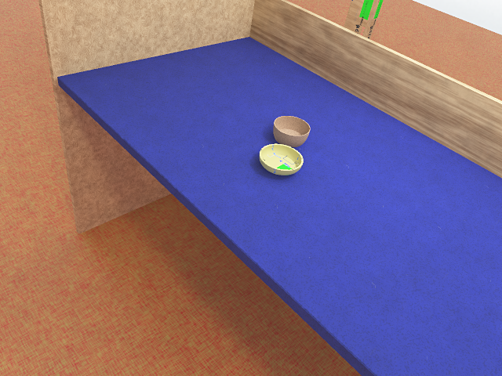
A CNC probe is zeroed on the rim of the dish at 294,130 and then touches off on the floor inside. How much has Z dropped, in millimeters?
about 39 millimeters
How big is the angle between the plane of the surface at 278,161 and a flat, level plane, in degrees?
about 0°
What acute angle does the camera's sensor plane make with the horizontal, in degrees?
about 50°
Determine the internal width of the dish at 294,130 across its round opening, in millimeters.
about 97 millimeters
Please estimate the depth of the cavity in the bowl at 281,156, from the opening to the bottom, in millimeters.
about 23 millimeters
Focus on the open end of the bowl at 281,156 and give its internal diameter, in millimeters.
about 102 millimeters
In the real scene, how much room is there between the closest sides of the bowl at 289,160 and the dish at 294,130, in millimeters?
about 31 millimeters
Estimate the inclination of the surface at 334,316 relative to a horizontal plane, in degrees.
about 0°
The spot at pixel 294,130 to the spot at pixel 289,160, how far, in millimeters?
about 150 millimeters
